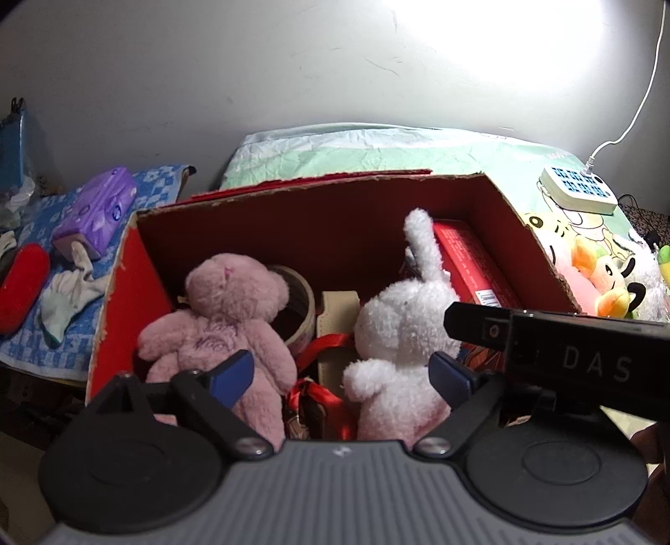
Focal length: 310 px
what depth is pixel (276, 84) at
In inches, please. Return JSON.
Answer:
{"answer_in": 18.2}
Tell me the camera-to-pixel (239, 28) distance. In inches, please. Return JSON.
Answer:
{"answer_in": 14.6}
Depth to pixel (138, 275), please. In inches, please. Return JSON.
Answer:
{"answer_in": 7.5}
